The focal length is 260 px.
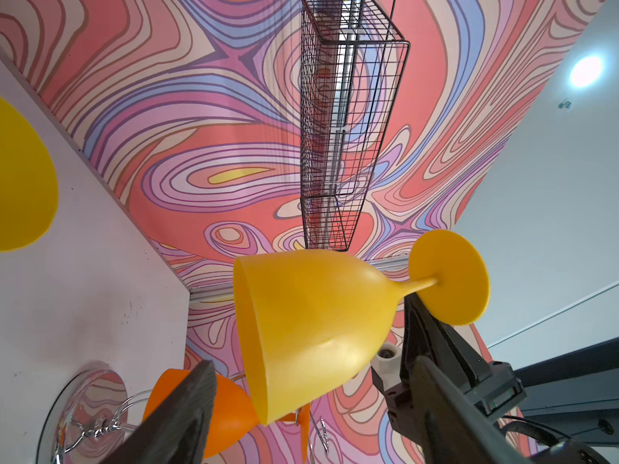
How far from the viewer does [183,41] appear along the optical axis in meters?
0.380

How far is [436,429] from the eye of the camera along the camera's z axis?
81 mm

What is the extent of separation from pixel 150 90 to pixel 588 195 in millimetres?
2011

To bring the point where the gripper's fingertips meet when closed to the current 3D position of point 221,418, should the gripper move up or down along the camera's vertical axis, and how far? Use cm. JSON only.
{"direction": "down", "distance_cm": 13.5}

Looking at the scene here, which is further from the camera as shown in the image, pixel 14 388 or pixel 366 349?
pixel 14 388

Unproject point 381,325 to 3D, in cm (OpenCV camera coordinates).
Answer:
(4.2, 5.1, 15.3)

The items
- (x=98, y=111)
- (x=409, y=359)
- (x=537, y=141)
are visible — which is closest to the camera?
(x=409, y=359)

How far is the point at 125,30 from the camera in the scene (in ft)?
1.163

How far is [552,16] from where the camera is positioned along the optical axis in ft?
1.513

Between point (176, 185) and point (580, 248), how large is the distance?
2.054 metres

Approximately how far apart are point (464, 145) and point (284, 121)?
0.473m

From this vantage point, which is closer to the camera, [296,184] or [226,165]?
[226,165]

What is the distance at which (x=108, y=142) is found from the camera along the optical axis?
1.529ft

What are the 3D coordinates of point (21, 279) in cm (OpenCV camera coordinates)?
(-34.6, 5.3, 31.2)

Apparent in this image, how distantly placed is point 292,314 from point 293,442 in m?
0.759

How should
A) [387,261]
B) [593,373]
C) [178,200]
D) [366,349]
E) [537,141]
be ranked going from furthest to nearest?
[593,373] → [537,141] → [387,261] → [178,200] → [366,349]

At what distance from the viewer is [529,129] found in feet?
5.252

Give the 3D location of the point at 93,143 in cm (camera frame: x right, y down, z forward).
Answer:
(-38.4, -14.8, 45.9)

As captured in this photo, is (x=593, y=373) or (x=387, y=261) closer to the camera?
(x=387, y=261)

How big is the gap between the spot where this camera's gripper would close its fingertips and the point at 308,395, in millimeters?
42

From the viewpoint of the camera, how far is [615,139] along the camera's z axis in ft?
4.101

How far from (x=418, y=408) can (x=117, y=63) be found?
0.523 metres

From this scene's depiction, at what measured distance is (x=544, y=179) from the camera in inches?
61.95

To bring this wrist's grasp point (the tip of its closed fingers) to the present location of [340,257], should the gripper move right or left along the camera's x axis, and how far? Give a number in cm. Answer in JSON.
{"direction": "right", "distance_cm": 2.0}

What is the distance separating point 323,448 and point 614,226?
1.732 metres

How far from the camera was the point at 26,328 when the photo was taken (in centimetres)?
31.2

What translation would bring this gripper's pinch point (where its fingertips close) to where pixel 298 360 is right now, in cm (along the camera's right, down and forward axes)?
(-0.4, 0.4, 2.3)
